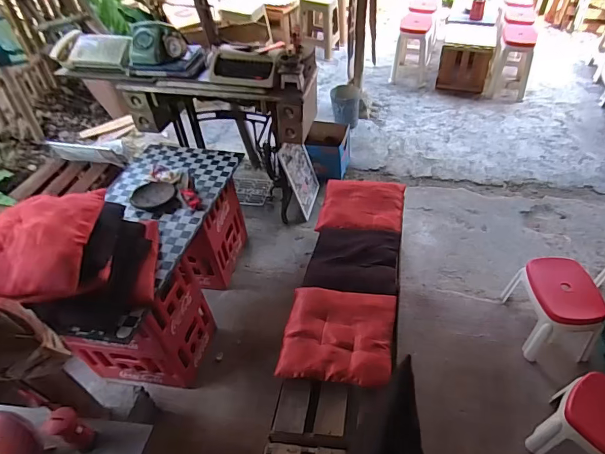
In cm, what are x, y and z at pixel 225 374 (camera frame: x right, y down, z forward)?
(-29.4, 58.1, 154.6)

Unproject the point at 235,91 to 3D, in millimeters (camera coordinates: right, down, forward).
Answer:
(-265, -549, 1726)

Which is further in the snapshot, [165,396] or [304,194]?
[304,194]

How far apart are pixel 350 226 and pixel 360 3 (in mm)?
1444

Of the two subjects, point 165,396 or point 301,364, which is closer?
point 301,364

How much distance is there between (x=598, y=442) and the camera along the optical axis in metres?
1.012

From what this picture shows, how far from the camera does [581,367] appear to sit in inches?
54.21

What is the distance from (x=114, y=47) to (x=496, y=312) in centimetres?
194.2

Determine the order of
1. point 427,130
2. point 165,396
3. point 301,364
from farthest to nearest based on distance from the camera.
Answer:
point 427,130
point 165,396
point 301,364

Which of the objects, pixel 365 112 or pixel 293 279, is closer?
pixel 293 279

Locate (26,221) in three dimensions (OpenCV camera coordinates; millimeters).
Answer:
(-723, -7, 1157)

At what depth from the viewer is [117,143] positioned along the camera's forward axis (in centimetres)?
263.0

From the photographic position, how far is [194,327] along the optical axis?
1.517m

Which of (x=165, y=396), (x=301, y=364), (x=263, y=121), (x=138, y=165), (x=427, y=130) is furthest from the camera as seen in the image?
(x=427, y=130)

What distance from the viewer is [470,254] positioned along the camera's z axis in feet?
5.996

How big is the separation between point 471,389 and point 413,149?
58.55 inches

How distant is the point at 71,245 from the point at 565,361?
1.684 m

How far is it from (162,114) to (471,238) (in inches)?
61.34

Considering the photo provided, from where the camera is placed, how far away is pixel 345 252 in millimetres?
1452

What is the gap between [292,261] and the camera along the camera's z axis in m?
1.898

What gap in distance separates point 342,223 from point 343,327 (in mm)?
489

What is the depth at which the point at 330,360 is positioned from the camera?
1160 mm

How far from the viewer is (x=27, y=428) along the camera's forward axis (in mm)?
1010
